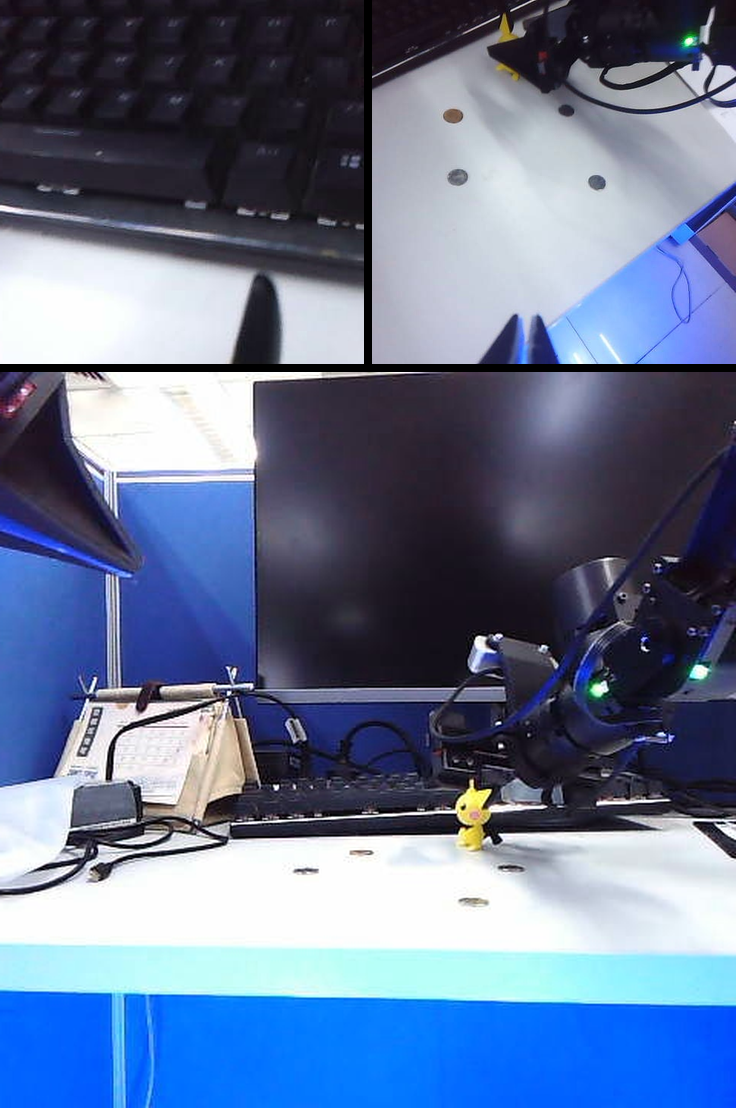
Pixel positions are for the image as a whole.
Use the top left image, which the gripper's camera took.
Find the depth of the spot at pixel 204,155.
16.4 cm
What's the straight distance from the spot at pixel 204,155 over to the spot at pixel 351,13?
7.4 cm
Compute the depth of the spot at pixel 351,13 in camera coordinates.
19.0 cm
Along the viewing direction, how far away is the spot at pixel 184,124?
17.7 cm
